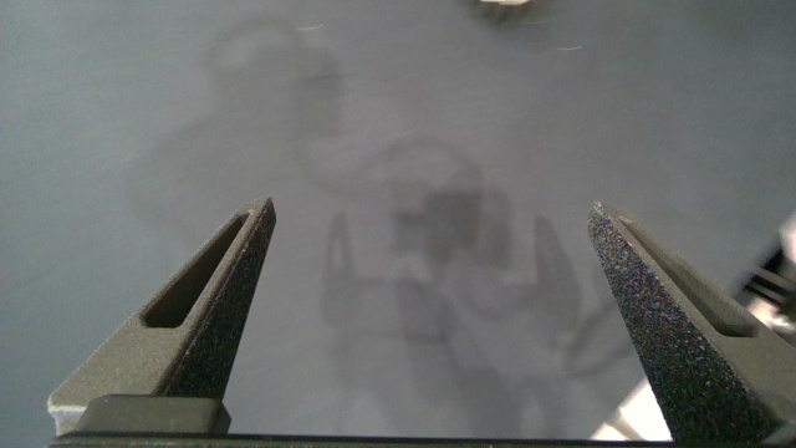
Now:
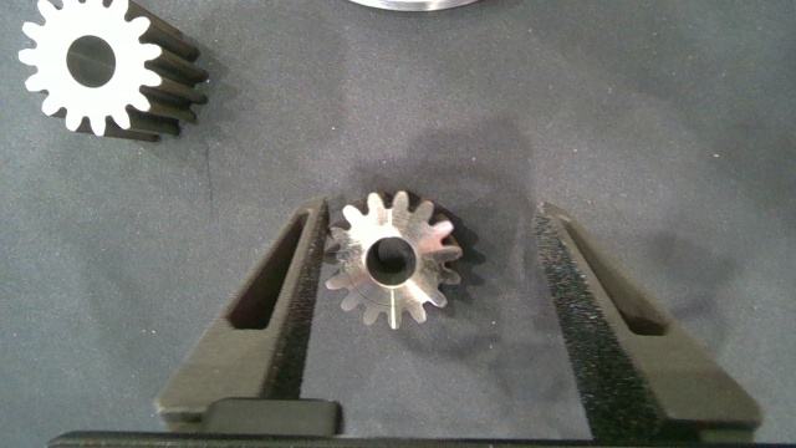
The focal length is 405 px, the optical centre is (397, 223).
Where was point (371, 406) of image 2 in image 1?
[468, 105]
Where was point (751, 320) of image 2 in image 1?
[761, 76]
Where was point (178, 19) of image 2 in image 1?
out of view
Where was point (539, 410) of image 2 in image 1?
[593, 126]
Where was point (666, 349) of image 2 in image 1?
on the gripper
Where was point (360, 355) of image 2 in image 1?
[467, 62]
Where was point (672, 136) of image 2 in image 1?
out of view
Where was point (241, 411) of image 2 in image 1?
on the gripper
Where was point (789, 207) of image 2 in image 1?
out of view
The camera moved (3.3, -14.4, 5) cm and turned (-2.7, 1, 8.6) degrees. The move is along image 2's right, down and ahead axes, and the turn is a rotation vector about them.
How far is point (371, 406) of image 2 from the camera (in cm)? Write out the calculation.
Match in image 1: (468, 105)
Lens distortion: small
With the camera's turn undone = (468, 105) rotated by (2.7, -1, -8.6) degrees = (442, 75)
Disparity in y = 75 - 406 = -331 px
Pixels from centre = 75 - 223 = -148 px
Depth = (focal length · move down - pixels from centre · move ahead) / disparity = (405 · (-14.4) - (-148) · 5) / (-331) = (-5832 - (-740)) / (-331) = -5092 / (-331) = 15.4 cm
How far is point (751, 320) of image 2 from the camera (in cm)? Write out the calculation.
Match in image 1: (761, 76)
Lens distortion: small
With the camera's turn undone = (761, 76) rotated by (2.7, -1, -8.6) degrees = (729, 3)
Disparity in y = 3 - 320 = -317 px
Pixels from centre = 3 - 223 = -220 px
Depth = (focal length · move down - pixels from centre · move ahead) / disparity = (405 · (-14.4) - (-220) · 5) / (-317) = (-5832 - (-1100)) / (-317) = -4732 / (-317) = 14.9 cm
